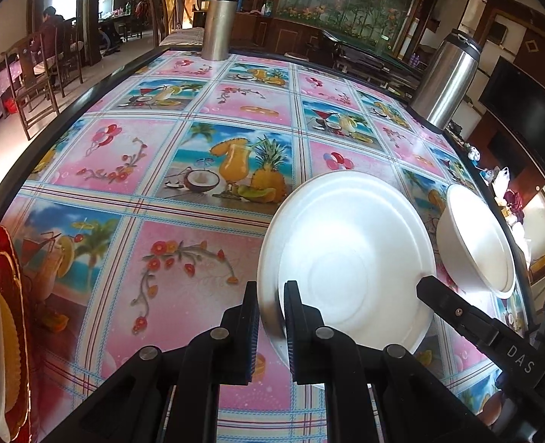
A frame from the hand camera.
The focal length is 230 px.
Query: What's the distance between pixel column 129, row 198 and pixel column 136, row 49? Answer in millimeters.
Result: about 4630 millimetres
Query: What's the distance between pixel column 192, row 246 and pixel column 161, row 378? Answer in millimeters.
Result: about 115 millimetres
Query: What's the distance between pixel column 454, row 120 and pixel column 185, row 157? Answer in millimeters.
Result: about 3154 millimetres
Query: Which is closest to the camera between pixel column 192, row 246 and pixel column 454, row 120?
Result: pixel column 192, row 246
Query: Work out how far pixel column 129, row 198 is from the camera's viewpoint. Answer in millimeters.
Result: about 177 millimetres
Query: What is the depth value of pixel column 136, row 49? Answer in millimeters.
Result: about 2792 millimetres
Query: Camera-wise, pixel column 185, row 157 or pixel column 427, row 361, which is closer?
Result: pixel column 427, row 361
Query: Give me the range from the camera to pixel column 161, row 378. Answer in millimeters.
Result: about 57 millimetres
